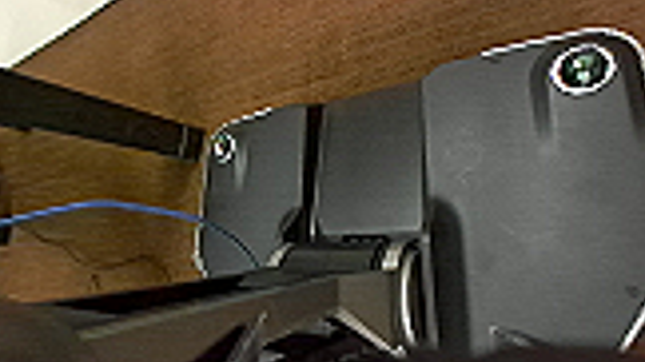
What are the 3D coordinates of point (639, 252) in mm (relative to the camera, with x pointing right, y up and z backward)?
(308, -70, -350)

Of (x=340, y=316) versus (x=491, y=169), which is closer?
(x=340, y=316)

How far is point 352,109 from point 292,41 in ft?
0.903

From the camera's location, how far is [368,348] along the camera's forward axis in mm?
336

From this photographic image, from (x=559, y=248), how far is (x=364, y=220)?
23.9 cm

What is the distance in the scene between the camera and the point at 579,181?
0.384m

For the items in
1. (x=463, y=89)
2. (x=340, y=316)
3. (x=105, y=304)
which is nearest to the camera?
(x=105, y=304)

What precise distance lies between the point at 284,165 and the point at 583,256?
0.411 m

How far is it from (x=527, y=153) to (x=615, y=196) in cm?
9.2

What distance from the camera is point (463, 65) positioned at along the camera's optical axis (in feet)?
1.527

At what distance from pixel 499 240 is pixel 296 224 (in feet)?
0.920

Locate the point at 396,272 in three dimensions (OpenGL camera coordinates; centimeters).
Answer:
(7.4, -9.2, -36.3)

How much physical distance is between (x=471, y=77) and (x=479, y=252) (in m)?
0.219

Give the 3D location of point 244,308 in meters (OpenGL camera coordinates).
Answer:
(-0.045, -0.075, -0.210)

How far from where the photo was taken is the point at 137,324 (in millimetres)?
155

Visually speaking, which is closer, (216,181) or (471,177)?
(471,177)

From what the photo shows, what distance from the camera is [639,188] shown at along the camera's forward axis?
357mm

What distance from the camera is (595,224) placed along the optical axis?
0.371 meters

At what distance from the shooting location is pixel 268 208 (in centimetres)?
58.7

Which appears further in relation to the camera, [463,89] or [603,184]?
[463,89]

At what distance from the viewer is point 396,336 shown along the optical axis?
1.168 ft

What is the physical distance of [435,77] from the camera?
1.579 ft

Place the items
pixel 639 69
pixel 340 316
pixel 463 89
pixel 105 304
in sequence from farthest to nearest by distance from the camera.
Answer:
pixel 463 89, pixel 639 69, pixel 340 316, pixel 105 304
